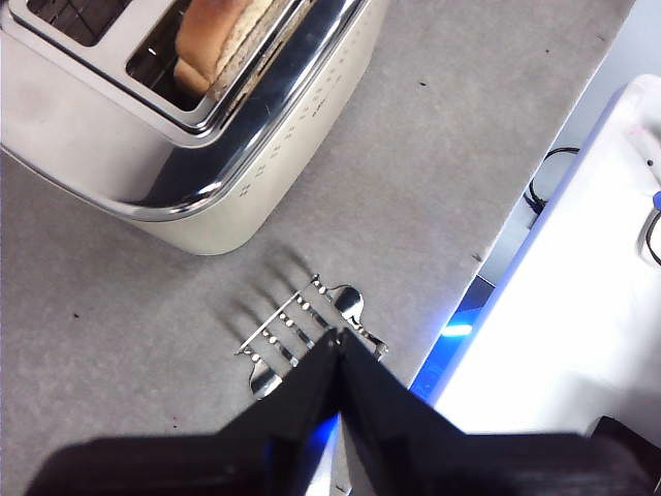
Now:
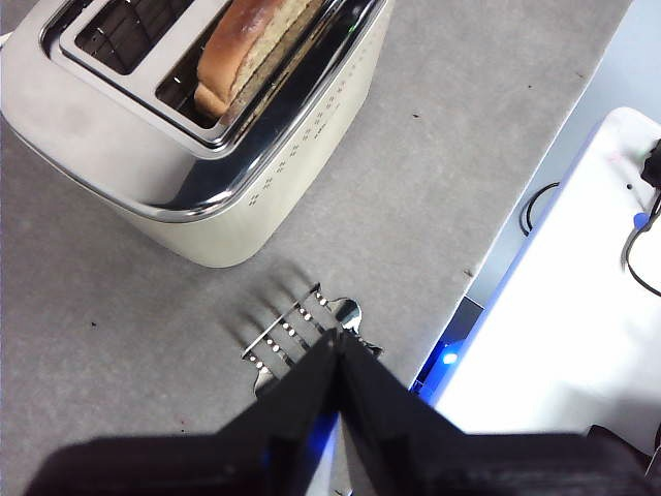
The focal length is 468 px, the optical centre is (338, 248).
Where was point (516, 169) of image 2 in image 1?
[531, 144]
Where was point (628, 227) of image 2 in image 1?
[646, 209]
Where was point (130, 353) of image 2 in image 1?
[117, 347]
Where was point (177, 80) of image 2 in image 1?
[151, 51]
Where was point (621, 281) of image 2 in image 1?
[638, 265]
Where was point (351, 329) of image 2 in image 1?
[351, 318]
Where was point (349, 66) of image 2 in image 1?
[353, 33]
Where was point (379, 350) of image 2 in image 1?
[381, 344]
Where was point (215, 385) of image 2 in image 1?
[208, 379]
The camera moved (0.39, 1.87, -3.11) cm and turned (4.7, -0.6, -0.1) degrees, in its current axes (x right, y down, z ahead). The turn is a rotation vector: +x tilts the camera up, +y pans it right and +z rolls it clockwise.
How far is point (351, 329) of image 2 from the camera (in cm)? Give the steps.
Same point in image 1: (351, 318)
Lens distortion: small
With the camera's turn undone = (351, 318) rotated by (-4.7, 0.6, 0.1) degrees = (356, 358)
Disparity in y = 358 - 329 = 29 px
Pixels from centre = 358 - 248 = 110 px
Depth = (focal length * move down - pixels from centre * move ahead) / disparity = (468 * 1.87 - 110 * (-3.11)) / 29 = (875.16 - (-342.1)) / 29 = 1217.26 / 29 = 42.0 cm
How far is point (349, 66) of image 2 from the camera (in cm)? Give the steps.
Same point in image 1: (353, 33)
Lens distortion: small
With the camera's turn undone = (353, 33) rotated by (-4.7, 0.6, 0.1) degrees = (358, 78)
Disparity in y = 78 - 66 = 12 px
Pixels from centre = 78 - 248 = -170 px
Depth = (focal length * move down - pixels from centre * move ahead) / disparity = (468 * 1.87 - (-170) * (-3.11)) / 12 = (875.16 - 528.7) / 12 = 346.46 / 12 = 28.9 cm
